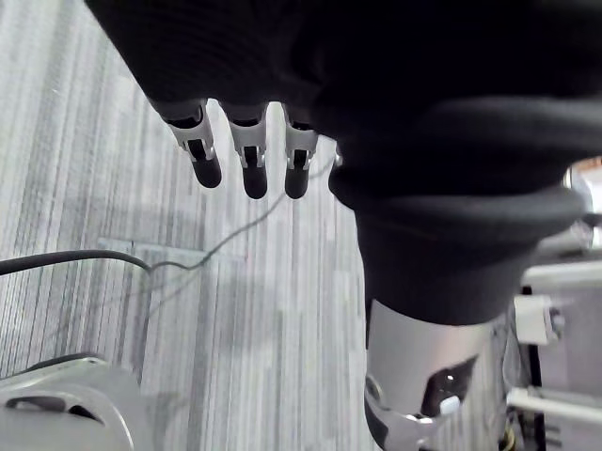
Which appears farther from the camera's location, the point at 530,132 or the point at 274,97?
the point at 274,97

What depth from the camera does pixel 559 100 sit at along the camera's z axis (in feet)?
0.145

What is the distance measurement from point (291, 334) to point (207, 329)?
231 mm

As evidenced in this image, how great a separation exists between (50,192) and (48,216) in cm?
4.4

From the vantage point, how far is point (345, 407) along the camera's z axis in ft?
2.779

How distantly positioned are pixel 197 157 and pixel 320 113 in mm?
113

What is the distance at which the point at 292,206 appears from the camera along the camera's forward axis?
0.830 m

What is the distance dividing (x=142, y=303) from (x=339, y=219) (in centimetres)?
59.8

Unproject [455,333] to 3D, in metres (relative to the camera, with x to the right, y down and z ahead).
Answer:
(0.038, 0.026, 0.073)

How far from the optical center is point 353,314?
91.7 centimetres

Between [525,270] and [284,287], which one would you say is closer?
[525,270]

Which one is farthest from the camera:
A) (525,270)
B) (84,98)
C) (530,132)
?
(84,98)

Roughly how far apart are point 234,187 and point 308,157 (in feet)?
1.969

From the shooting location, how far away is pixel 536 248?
0.216 ft

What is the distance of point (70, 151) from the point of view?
52.8 centimetres

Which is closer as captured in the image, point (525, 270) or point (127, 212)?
point (525, 270)

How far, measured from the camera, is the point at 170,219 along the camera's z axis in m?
0.621

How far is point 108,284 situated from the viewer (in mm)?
548

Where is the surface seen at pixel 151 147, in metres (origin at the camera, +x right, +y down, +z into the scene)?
(-0.340, -0.188, 0.612)

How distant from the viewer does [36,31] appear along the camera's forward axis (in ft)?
1.653

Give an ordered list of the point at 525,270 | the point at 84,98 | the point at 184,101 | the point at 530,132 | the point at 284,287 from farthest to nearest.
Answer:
1. the point at 284,287
2. the point at 84,98
3. the point at 184,101
4. the point at 525,270
5. the point at 530,132

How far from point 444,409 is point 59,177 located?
674 millimetres

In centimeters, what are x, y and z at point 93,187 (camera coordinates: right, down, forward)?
(-41.7, -8.9, 54.6)
